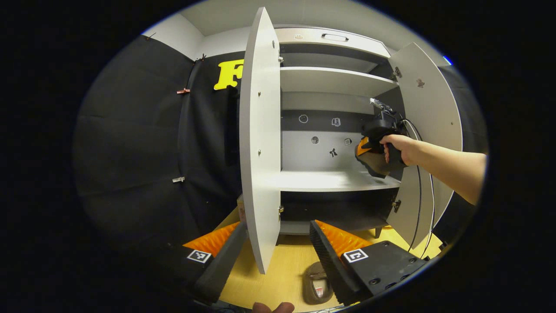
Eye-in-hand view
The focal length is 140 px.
Prompt: Is the shoe cabinet at (334, 180) less than 0.35 meters away from where the picture was taken? True or false?
Response: false

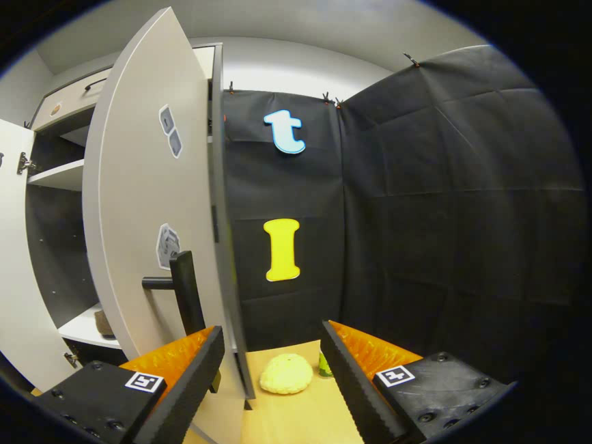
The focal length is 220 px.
Prompt: Is the spot at pixel (448, 223) less than 0.4 meters away from where the picture was taken? True or false?
Response: false

